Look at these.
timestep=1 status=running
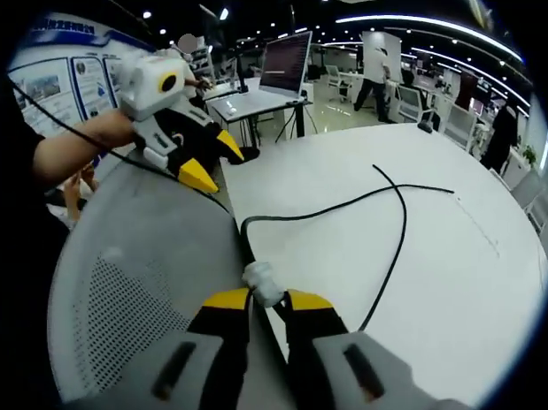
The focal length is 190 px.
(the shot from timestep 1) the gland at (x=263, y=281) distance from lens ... 5 inches
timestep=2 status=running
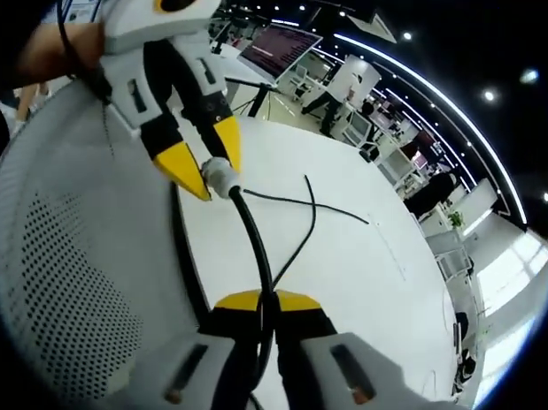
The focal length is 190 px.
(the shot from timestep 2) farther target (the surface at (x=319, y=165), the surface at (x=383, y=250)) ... the surface at (x=319, y=165)
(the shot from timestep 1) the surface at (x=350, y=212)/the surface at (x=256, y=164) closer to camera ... the surface at (x=350, y=212)
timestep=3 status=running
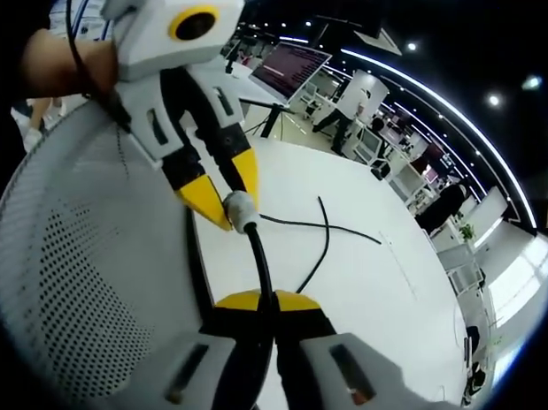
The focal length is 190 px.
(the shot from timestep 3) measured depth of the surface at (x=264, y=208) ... 16 inches
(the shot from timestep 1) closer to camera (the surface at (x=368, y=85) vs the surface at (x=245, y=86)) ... the surface at (x=245, y=86)
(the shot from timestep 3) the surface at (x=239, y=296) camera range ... 4 inches
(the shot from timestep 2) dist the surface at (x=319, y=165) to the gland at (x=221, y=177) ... 22 inches
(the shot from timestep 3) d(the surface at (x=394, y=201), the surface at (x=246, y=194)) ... 41 inches
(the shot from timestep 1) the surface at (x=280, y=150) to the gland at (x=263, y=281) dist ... 21 inches
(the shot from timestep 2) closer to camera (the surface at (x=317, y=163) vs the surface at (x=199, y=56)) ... the surface at (x=199, y=56)
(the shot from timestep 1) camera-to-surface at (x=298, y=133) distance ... 32 inches
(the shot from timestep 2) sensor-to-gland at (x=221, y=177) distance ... 5 inches
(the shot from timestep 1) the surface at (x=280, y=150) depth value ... 23 inches
